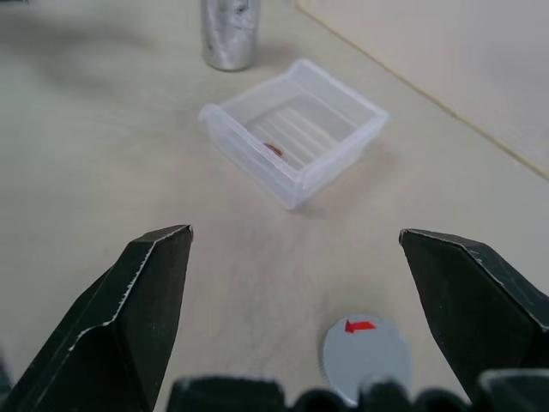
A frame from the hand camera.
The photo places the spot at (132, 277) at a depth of 7 centimeters.
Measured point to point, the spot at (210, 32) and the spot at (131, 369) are 32 centimeters apart.
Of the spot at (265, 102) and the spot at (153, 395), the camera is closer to the spot at (153, 395).
